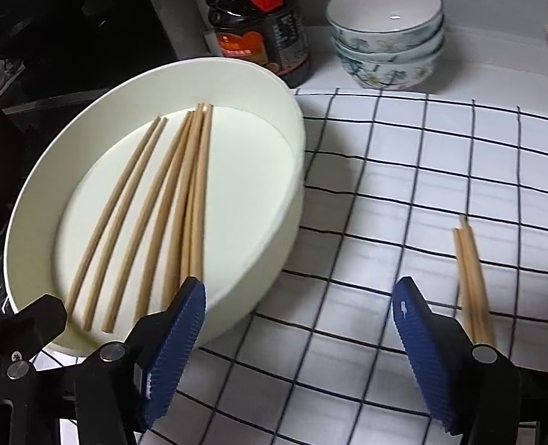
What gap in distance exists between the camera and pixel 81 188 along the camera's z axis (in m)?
0.34

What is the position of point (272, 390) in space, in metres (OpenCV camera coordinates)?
(-0.003, 0.115, 0.216)

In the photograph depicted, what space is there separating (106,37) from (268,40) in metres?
0.26

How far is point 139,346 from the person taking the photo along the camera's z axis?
8.2 cm

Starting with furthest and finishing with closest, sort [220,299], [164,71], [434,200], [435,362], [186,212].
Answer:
[164,71] → [186,212] → [434,200] → [220,299] → [435,362]

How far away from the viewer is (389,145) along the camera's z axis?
29.2 cm

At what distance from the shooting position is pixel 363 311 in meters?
0.23

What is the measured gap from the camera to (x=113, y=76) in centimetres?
46.7

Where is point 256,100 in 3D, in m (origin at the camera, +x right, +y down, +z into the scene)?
(-0.017, -0.112, 0.307)

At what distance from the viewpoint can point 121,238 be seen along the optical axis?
28.9 centimetres

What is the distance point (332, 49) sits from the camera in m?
0.40

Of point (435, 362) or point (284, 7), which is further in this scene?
point (284, 7)

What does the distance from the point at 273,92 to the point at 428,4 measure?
0.572 ft

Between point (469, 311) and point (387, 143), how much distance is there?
0.16 m

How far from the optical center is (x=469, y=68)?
1.096 ft

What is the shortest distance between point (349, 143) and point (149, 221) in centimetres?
19.3

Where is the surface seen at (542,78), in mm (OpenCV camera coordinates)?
(326, -174, 301)

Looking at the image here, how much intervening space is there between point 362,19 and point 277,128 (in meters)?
0.14

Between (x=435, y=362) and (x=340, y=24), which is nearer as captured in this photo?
(x=435, y=362)

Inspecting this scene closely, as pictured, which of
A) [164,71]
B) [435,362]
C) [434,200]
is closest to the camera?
[435,362]

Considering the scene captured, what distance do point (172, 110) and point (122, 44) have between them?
162 mm

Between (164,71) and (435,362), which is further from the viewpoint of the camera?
(164,71)

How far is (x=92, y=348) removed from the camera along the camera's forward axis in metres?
0.23
